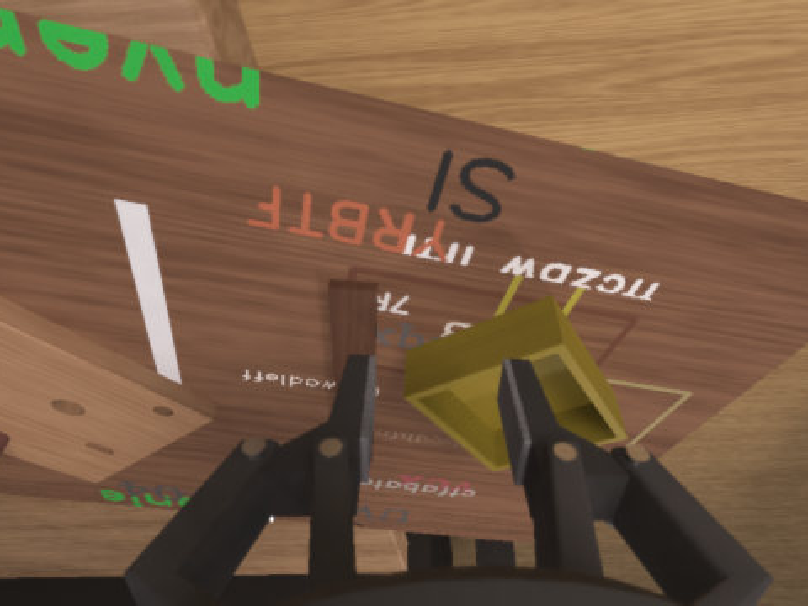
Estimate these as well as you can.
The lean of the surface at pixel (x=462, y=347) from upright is 0°.
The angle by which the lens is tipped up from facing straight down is 47°.
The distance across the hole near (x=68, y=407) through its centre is 1.5 cm.
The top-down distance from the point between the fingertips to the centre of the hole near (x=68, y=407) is 20.0 cm.
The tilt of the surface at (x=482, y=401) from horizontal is 0°.
